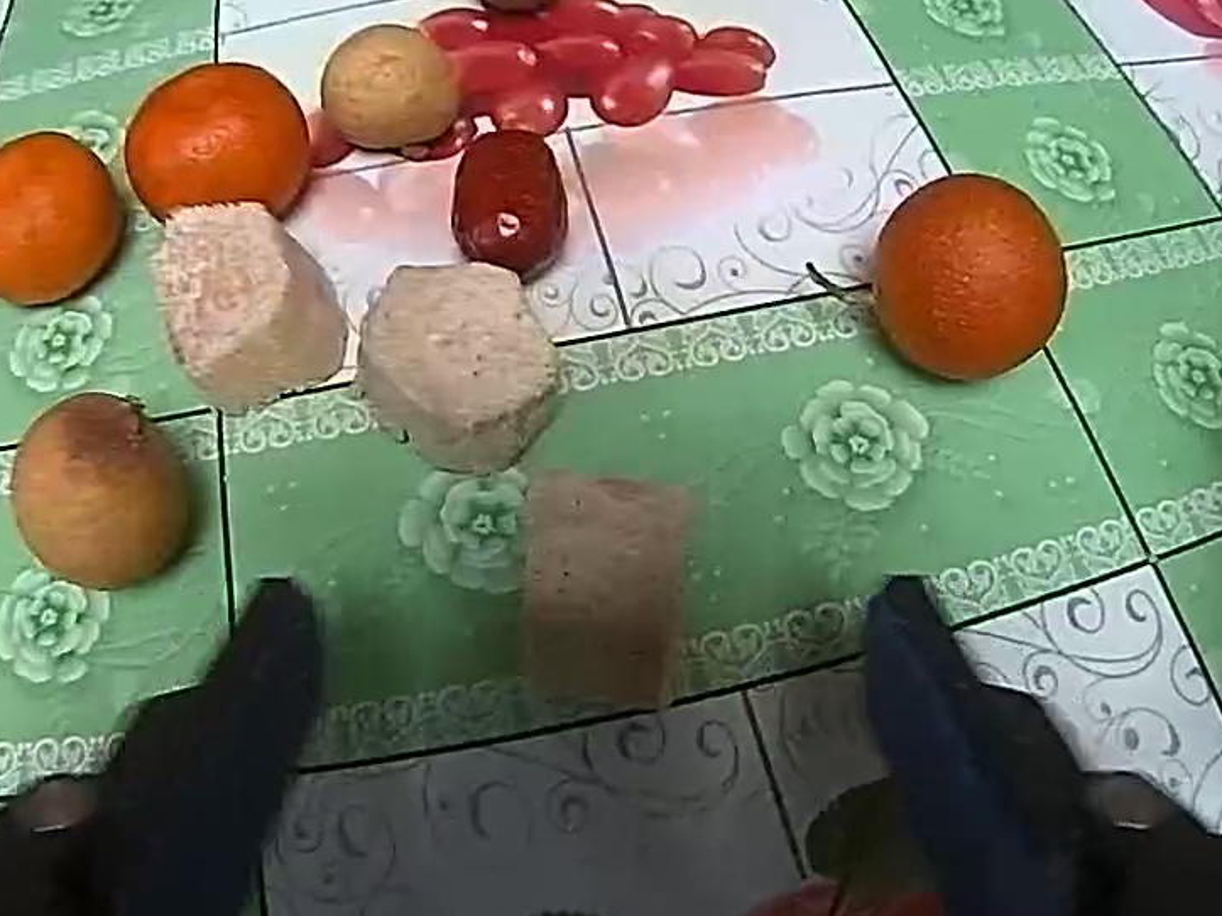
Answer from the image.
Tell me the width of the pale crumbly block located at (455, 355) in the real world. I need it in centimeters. Best guess: 2.8 cm.
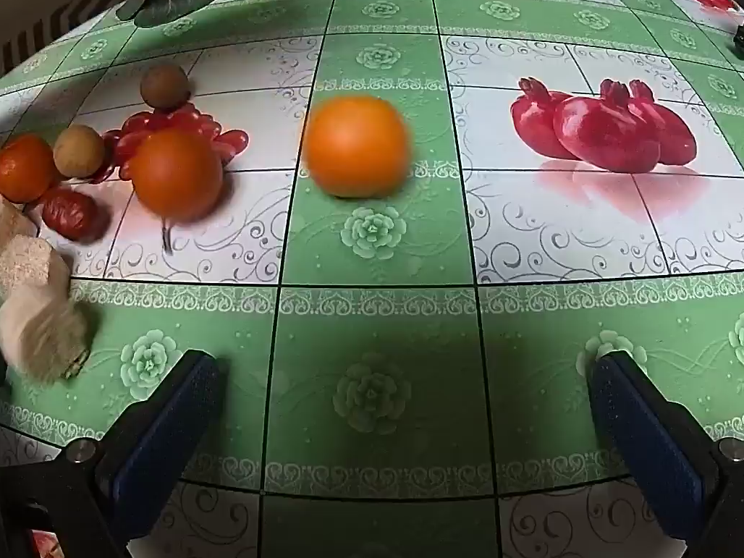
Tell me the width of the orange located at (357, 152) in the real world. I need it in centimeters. Best guess: 3.3 cm.
